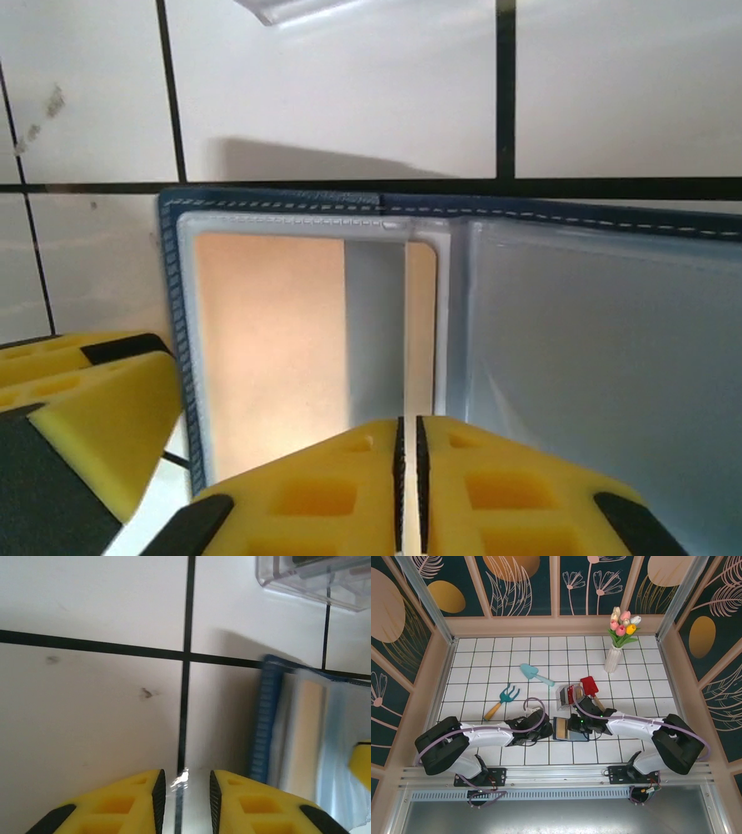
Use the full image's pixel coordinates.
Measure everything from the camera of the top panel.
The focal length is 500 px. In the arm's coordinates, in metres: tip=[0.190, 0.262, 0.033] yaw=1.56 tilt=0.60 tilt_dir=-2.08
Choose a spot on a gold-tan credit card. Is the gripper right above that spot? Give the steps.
Gold-tan credit card: at (264, 344)
Spot straight below the gripper: (446, 409)
Gap right in the image ≈ -0.038 m
Gap up in the image ≈ 0.014 m
Image right, in the arm's axes = (cos(yaw), sin(yaw)) = (cos(1.56), sin(1.56)) = (0.011, 1.000)
Image up, in the arm's axes = (-sin(yaw), cos(yaw)) = (-1.000, 0.011)
Move = gap right * image right + gap up * image up = -0.038 * (0.011, 1.000) + 0.014 * (-1.000, 0.011) = (-0.014, -0.038) m
New position = tip + move = (0.190, 0.262) + (-0.014, -0.038) = (0.176, 0.224) m
Length of the move = sqrt((-0.014)^2 + (-0.038)^2) = 0.040 m
Lined up (within 0.02 m)? 0.040 >= 0.02, so no
